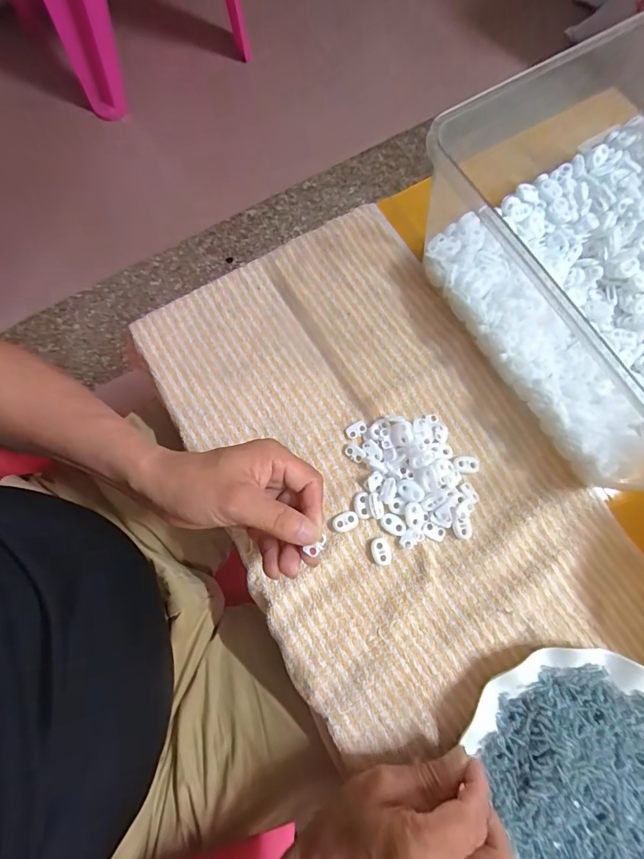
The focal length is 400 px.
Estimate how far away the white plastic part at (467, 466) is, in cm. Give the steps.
Edges: (453, 464), (479, 464)
Actual size ≈ 2.3 cm
Size in pixels = 479 − 453 = 26 px
Distance from the camera = focal length × actual size / size in pixels = 400 × 2.3 / 26 = 35.4 cm
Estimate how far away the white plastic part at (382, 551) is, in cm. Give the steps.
Edges: (381, 537), (381, 566)
Actual size ≈ 2.5 cm
Size in pixels = 566 − 537 = 29 px
Distance from the camera = focal length × actual size / size in pixels = 400 × 2.5 / 29 = 34.5 cm
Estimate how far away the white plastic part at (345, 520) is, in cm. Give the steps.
Edges: (331, 521), (359, 521)
Actual size ≈ 2.3 cm
Size in pixels = 359 − 331 = 28 px
Distance from the camera = focal length × actual size / size in pixels = 400 × 2.3 / 28 = 32.9 cm
